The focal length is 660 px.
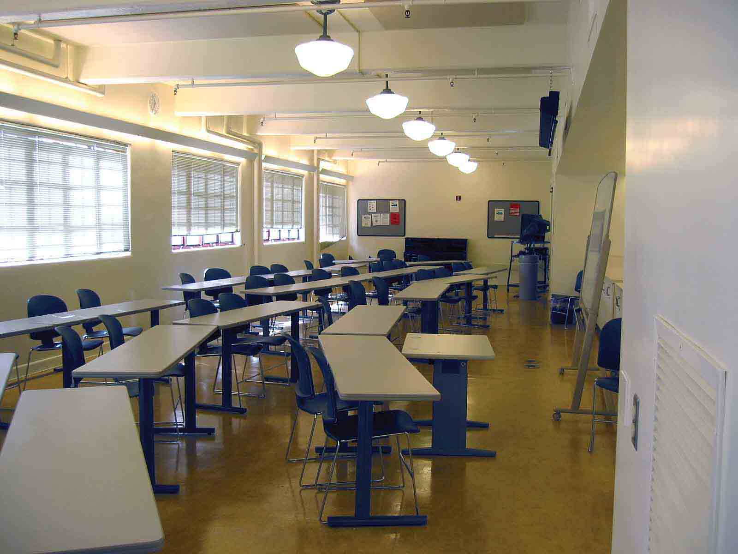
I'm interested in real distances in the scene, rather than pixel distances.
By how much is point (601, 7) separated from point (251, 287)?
19.7 feet

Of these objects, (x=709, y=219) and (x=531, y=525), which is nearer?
(x=709, y=219)

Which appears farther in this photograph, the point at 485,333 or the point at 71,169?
the point at 485,333

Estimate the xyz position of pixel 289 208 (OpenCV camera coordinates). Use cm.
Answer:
(-173, -149, 1426)

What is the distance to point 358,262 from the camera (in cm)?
1383

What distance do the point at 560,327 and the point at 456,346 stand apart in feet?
20.4

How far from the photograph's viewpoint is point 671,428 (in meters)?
1.41

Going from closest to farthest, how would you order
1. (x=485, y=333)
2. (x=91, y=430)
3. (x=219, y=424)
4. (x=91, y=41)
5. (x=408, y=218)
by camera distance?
(x=91, y=430)
(x=219, y=424)
(x=91, y=41)
(x=485, y=333)
(x=408, y=218)

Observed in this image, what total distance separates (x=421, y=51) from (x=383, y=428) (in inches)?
168

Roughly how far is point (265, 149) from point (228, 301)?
700 centimetres

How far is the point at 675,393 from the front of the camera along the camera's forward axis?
54.5 inches

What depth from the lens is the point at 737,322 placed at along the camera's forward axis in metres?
1.03

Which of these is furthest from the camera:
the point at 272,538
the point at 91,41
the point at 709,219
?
the point at 91,41

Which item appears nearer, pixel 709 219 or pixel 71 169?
pixel 709 219

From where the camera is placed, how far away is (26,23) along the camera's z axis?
19.5 feet

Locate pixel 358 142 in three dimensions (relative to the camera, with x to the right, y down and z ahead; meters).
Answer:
(-0.23, -2.87, 14.07)

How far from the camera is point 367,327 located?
535 cm

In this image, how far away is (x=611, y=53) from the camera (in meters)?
3.78

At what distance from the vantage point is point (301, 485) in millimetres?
4031

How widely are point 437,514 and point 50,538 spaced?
94.3 inches

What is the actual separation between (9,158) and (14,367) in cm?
210

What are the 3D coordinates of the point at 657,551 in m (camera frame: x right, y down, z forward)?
(0.66, 0.63, 1.50)

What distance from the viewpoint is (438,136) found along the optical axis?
11961 millimetres
